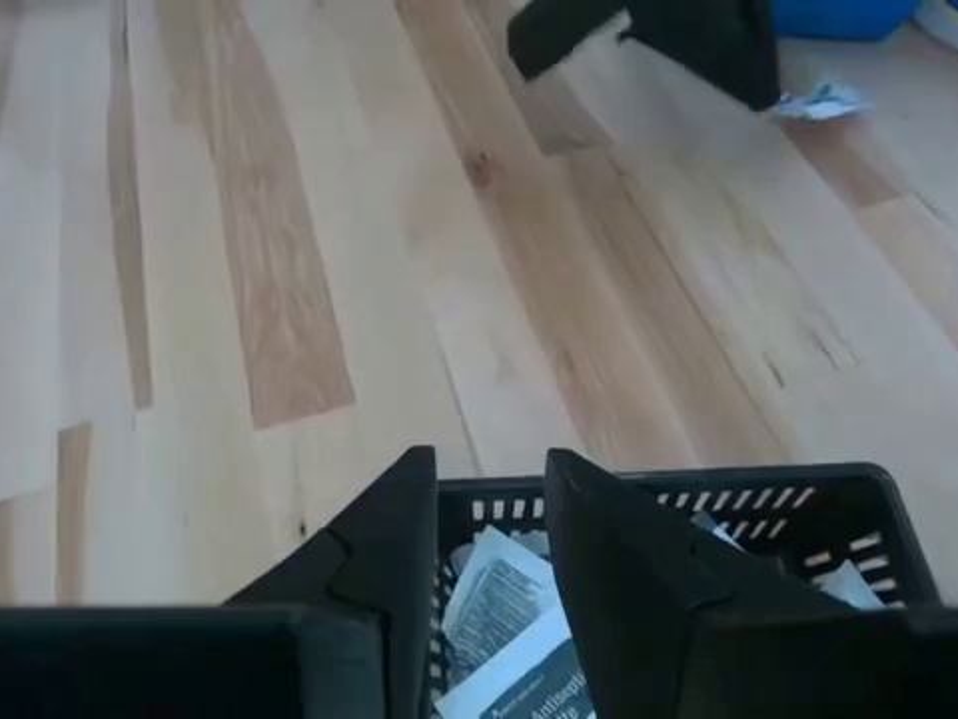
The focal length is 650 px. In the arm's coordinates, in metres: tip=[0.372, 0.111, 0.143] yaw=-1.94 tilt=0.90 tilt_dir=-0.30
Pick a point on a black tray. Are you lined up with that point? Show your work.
Black tray: pixel (749, 498)
Going straight down, the gripper lands at: (498, 600)
Error right in the picture ≈ 0.083 m
Error up in the picture ≈ 0.031 m
Picture right, in the arm's axes = (cos(yaw), sin(yaw)) = (cos(-1.94), sin(-1.94)) = (-0.361, -0.933)
Picture up, in the arm's axes = (-sin(yaw), cos(yaw)) = (0.933, -0.361)
Move = error right · picture right + error up · picture up = 0.083 · (-0.361, -0.933) + 0.031 · (0.933, -0.361) = (-0.001, -0.089) m
Goal = tip + move = (0.372, 0.111) + (-0.001, -0.089) = (0.371, 0.022) m
Distance to move = √((-0.001)² + (-0.089)²) = 0.089 m
Lined up (within 0.02 m)? 0.089 ≥ 0.02, so no
